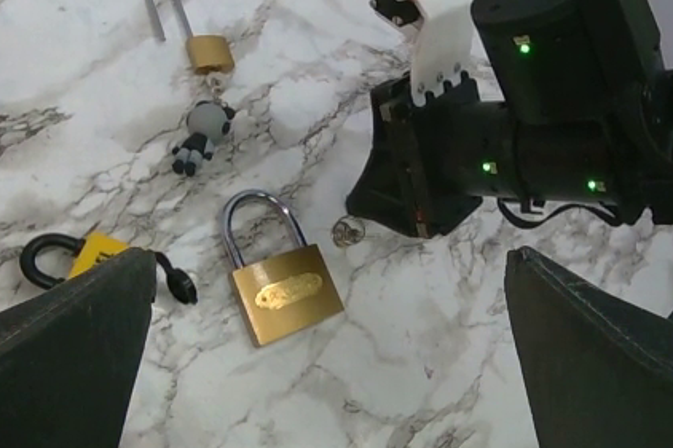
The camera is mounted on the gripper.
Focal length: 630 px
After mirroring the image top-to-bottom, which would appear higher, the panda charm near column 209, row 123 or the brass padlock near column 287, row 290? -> The brass padlock.
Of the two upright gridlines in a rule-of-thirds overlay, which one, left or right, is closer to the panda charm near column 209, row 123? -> Left.
